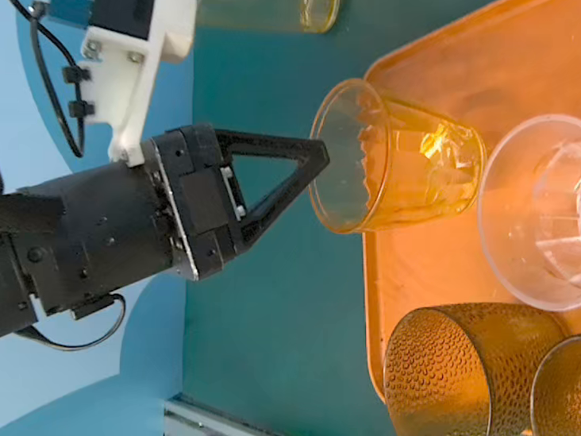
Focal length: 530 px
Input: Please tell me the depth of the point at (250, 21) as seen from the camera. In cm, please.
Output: About 50.2cm.
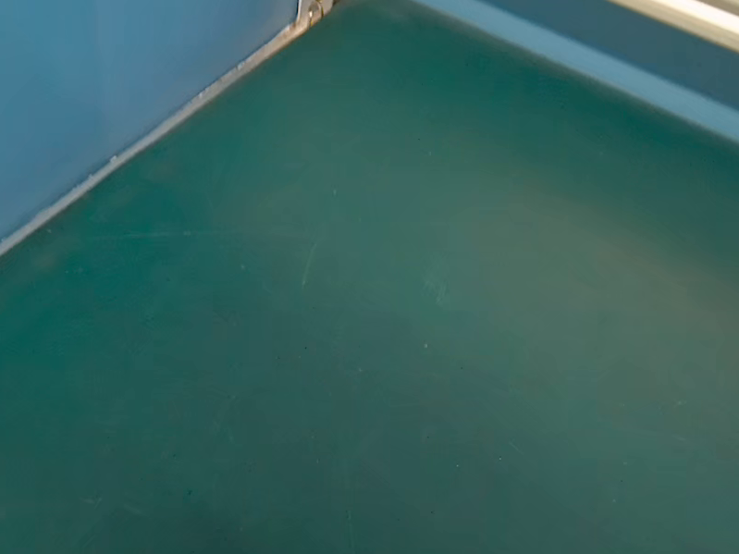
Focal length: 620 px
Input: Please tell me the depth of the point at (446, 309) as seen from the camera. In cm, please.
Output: About 30.0cm.
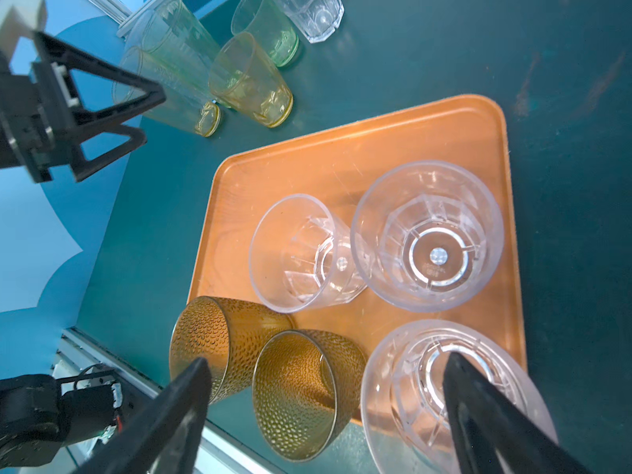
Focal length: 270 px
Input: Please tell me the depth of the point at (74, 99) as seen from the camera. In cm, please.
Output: About 18.5cm.
